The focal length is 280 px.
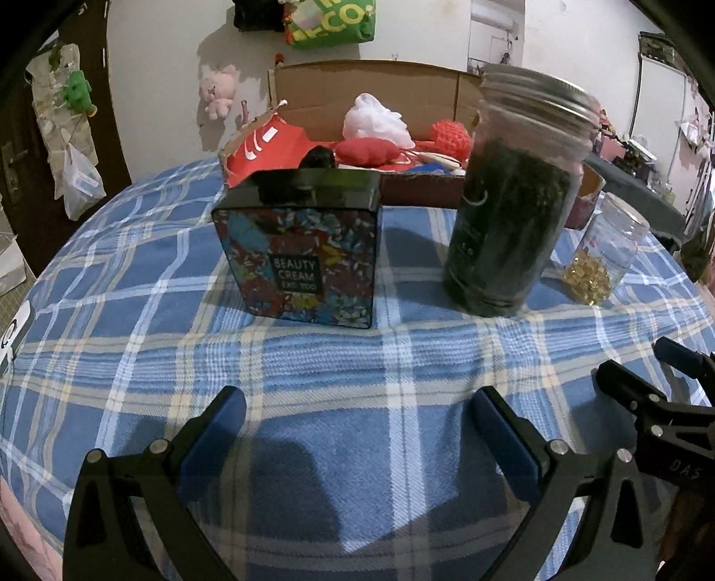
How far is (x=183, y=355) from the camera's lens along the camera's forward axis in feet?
0.391

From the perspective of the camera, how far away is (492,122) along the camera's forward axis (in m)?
0.084

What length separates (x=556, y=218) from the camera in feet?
0.304

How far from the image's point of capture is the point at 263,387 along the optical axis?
11.1 cm

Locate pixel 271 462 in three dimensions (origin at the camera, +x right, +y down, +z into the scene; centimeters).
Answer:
(-3.3, 5.8, 8.9)

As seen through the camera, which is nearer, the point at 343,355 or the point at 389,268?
the point at 343,355

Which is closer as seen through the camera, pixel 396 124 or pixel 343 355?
pixel 343 355

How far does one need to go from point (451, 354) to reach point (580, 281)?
128 mm

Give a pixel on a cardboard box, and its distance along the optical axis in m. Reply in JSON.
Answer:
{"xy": [367, 85], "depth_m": 0.307}

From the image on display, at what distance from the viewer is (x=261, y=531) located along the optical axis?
0.071 metres

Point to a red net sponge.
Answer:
(449, 136)

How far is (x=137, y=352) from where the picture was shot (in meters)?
0.118

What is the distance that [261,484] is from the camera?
83 millimetres

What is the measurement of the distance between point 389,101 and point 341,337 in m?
0.393

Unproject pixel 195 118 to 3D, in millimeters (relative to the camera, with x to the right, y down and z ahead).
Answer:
(-765, -896, 875)

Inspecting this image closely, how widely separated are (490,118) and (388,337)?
11.0 cm

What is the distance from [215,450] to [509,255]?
5.66 inches

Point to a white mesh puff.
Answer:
(378, 121)

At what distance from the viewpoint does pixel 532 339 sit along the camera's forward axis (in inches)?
4.96

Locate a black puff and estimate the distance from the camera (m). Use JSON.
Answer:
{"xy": [320, 159], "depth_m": 0.226}

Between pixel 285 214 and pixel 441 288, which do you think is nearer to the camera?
pixel 285 214
